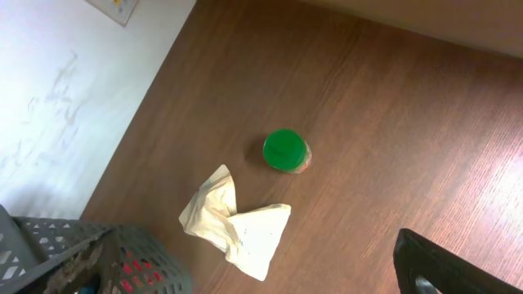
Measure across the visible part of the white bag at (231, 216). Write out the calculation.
Real size ~ 19.2 cm
Opposite edges: (195, 194), (277, 245)
Apparent size = sqrt((277 - 195)**2 + (245 - 194)**2) = 97 px
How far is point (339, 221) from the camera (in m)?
0.451
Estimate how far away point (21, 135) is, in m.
0.493
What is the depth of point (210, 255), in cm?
52.5
